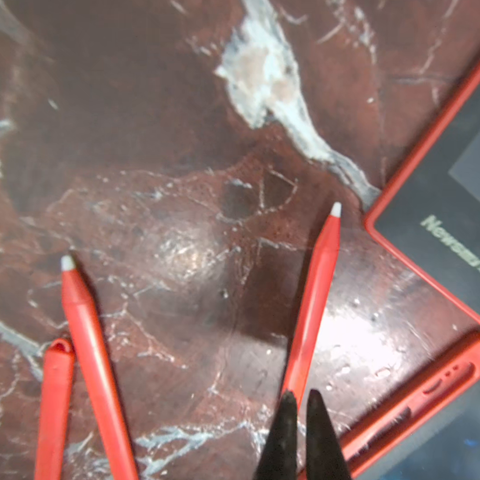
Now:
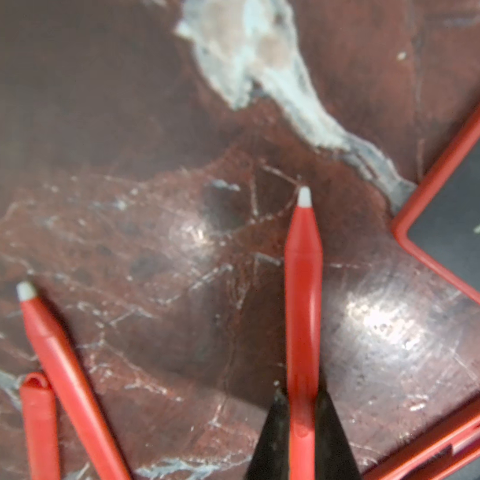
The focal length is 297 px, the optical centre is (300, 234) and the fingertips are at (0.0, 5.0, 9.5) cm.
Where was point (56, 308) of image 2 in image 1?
[89, 279]
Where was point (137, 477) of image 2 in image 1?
[136, 446]
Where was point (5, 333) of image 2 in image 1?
[38, 302]
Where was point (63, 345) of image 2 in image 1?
[90, 313]
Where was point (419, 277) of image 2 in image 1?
[383, 261]
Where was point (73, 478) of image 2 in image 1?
[75, 450]
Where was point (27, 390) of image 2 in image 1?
[52, 354]
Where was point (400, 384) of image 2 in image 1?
[369, 353]
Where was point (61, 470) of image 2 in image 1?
[65, 440]
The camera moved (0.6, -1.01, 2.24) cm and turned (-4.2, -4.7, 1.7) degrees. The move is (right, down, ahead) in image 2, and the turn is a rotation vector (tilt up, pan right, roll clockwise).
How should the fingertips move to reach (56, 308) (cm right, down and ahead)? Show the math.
In image 1: (89, 279)
Lens distortion: small
With the camera's turn undone = (89, 279) rotated by (4.2, 4.7, -1.7) degrees = (126, 261)
Shift in x = 126 − 56 = 70 px
Pixels from centre = 126 − 300 = -174 px
Depth = (focal length × move right − pixels from centre × move ahead) ÷ shift = (297 × 0.6 − (-174) × 2.24) ÷ 70 = (178.2 − (-389.76)) ÷ 70 = 567.96 ÷ 70 = 8.1 cm
Right of the camera = (x − centre x) × depth ÷ focal length = (56 − 300) × 8.1 ÷ 297 = -6.7 cm
Down from the camera = (y − centre y) × depth ÷ focal length = (308 − 234) × 8.1 ÷ 297 = 2.0 cm
From the fingertips = (right, down, depth) − fingertips = (-6.7, 2.0, 8.1) − (0.0, 5.0, 9.5) = (-6.7, -3.0, -1.4) cm
Between the fingers? no
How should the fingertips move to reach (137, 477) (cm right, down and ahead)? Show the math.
In image 1: (136, 446)
Lens distortion: small
With the camera's turn undone = (136, 446) rotated by (4.2, 4.7, -1.7) degrees = (179, 411)
Shift in y = 411 − 477 = -66 px
Pixels from centre = 411 − 234 = 177 px
Depth = (focal length × move down − pixels from centre × move ahead) ÷ shift = (297 × (-1.01) − 177 × 2.24) ÷ (-66) = (-299.97 − 396.48) ÷ (-66) = -696.45 ÷ (-66) = 10.6 cm
Right of the camera ≈ -5.9 cm
Down from the camera ≈ 8.2 cm
From the fingertips = (right, down, depth) − fingertips = (-5.9, 8.2, 10.6) − (0.0, 5.0, 9.5) = (-5.9, 3.2, 1.1) cm
Between the fingers? no
